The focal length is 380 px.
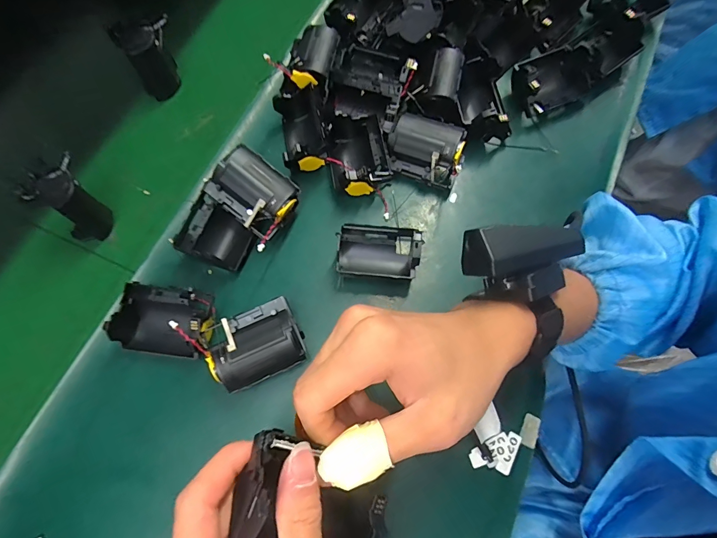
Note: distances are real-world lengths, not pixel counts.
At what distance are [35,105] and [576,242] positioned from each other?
0.576 meters

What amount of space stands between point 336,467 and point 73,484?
23.5 cm

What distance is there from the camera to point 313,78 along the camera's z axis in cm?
37.1

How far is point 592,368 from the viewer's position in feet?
0.919

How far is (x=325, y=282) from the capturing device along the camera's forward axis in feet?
1.111

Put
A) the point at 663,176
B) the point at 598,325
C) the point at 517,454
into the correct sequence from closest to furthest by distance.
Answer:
the point at 598,325
the point at 517,454
the point at 663,176

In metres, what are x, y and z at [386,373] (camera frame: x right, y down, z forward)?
(0.013, 0.049, 0.180)

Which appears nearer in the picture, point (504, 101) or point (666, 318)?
point (666, 318)

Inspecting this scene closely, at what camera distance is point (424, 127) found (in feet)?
1.139

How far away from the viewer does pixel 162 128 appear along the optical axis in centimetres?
41.3

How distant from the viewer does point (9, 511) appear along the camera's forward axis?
0.892 ft

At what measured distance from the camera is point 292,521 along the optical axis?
0.564 feet

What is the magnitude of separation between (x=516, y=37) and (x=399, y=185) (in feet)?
0.717

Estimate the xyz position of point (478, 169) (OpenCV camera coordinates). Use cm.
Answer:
(12.0, -9.9, 38.5)

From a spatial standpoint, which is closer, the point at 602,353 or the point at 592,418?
the point at 602,353

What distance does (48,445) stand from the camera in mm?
287

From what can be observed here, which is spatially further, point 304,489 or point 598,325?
point 598,325

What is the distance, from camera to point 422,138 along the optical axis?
0.343 metres

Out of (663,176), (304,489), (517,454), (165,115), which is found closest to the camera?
(304,489)

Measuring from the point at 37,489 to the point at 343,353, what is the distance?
28.1 cm

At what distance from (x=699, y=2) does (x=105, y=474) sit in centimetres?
105.9

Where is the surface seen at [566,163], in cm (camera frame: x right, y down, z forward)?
(20.2, -10.3, 37.6)
